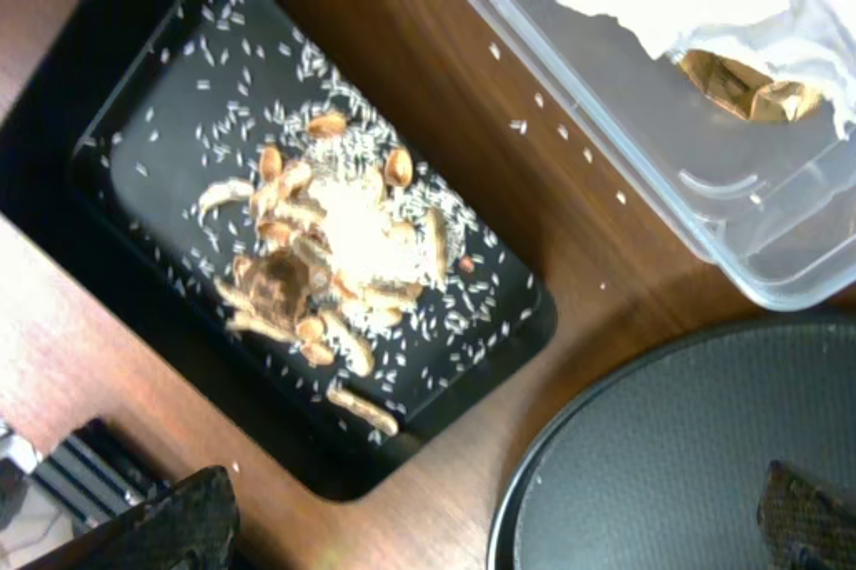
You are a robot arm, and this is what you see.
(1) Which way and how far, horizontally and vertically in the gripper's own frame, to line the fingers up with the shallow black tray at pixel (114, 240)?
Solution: left 23.5cm, then down 3.7cm
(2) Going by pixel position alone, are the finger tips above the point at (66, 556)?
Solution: yes
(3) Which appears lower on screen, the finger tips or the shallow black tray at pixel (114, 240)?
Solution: the finger tips
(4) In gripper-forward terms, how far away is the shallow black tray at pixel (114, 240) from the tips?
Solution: 23.5cm
